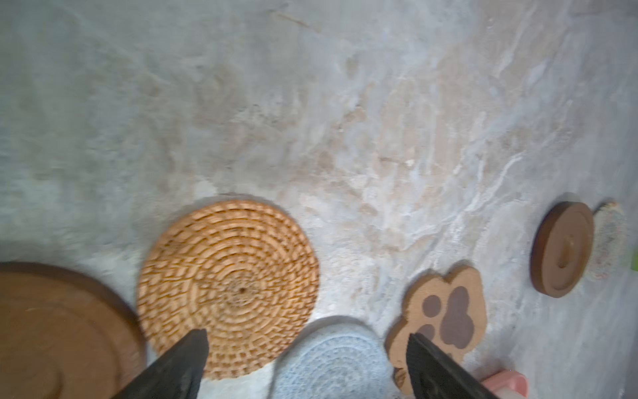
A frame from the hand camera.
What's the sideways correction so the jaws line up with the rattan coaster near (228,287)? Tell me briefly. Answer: Looks like 0.048 metres to the left.
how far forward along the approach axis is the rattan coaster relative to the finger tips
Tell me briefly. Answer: The rattan coaster: 0.043 metres.
